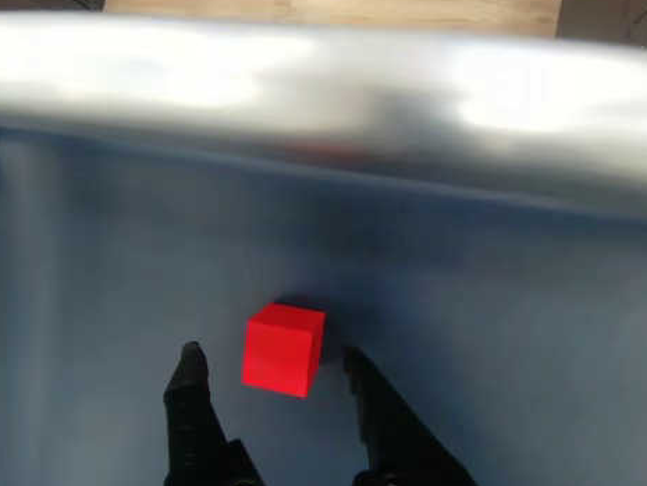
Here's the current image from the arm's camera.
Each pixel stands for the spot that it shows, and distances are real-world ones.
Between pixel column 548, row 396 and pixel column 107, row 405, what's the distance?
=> 0.213 metres
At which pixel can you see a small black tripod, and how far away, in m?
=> I can't find the small black tripod in this picture.
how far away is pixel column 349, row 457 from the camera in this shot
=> 0.149 metres
